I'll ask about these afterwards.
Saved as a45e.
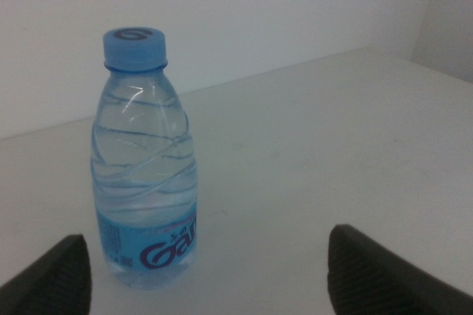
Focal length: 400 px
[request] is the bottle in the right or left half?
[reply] Left.
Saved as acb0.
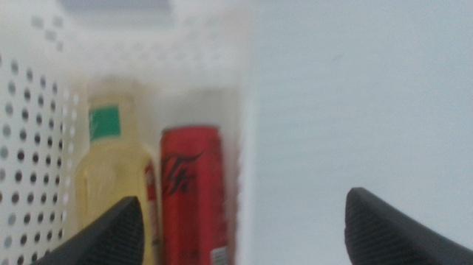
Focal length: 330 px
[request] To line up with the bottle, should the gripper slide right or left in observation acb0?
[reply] Left.
